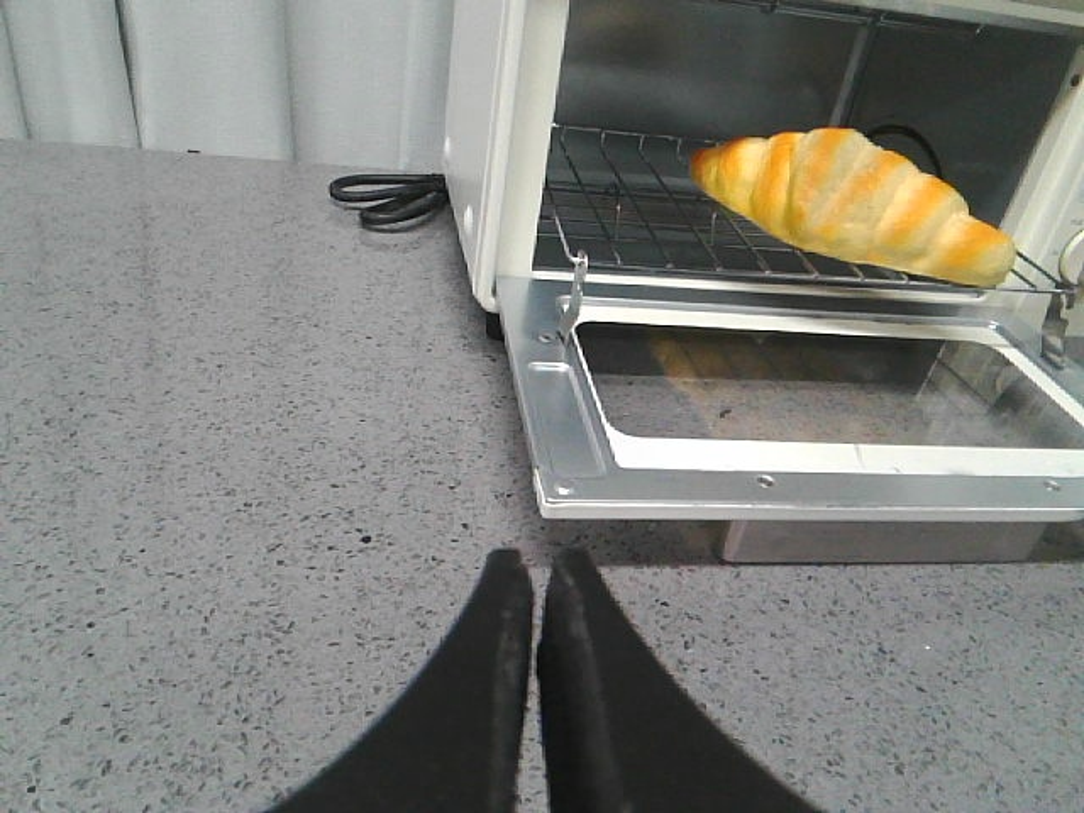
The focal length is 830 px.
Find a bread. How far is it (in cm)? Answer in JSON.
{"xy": [830, 193], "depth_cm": 37.3}
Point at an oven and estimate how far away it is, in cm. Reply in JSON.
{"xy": [830, 407], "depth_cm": 41.5}
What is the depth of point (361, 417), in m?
0.361
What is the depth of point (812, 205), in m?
0.374
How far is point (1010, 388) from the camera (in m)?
0.418
